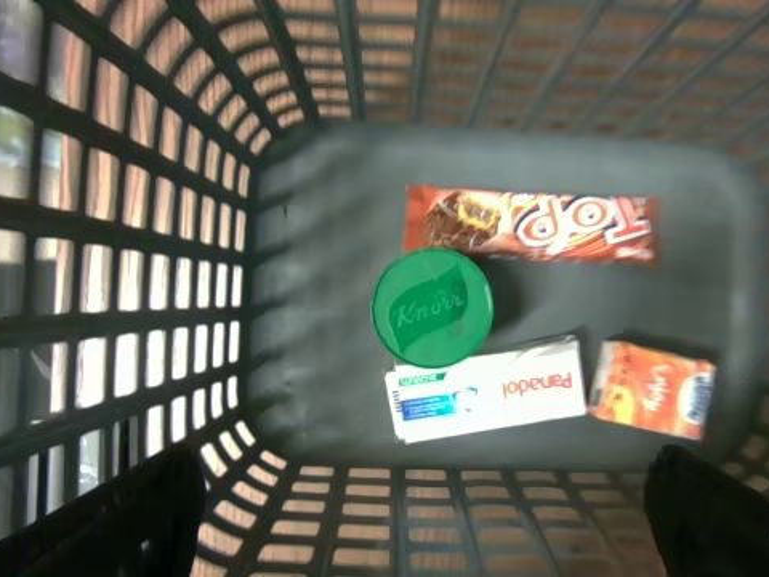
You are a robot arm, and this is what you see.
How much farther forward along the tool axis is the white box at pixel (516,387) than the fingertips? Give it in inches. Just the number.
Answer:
8.0
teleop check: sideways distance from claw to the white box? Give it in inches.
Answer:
right: 2.4
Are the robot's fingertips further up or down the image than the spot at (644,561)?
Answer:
up
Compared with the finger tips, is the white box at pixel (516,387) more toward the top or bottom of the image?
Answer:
top
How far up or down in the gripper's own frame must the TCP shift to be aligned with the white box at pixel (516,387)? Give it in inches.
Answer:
down: 5.2
